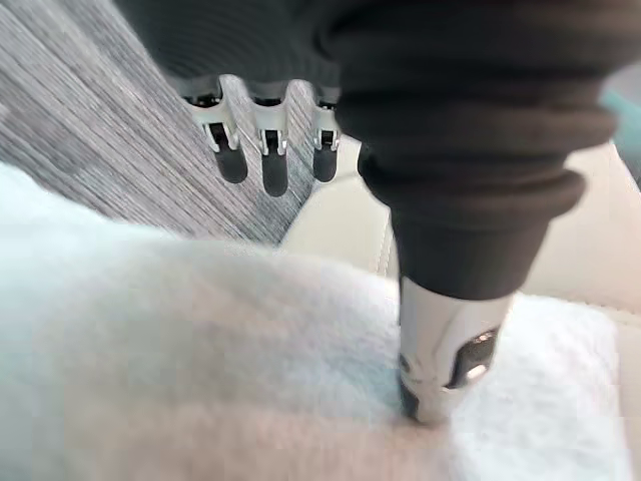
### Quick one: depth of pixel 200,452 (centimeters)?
About 9.2 cm

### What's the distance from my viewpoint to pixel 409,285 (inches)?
About 2.8 in

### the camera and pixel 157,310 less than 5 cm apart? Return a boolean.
False

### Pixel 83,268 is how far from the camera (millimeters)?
About 105 mm

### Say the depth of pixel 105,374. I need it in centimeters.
About 9.4 cm

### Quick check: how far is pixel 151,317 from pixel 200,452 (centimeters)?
About 4.5 cm

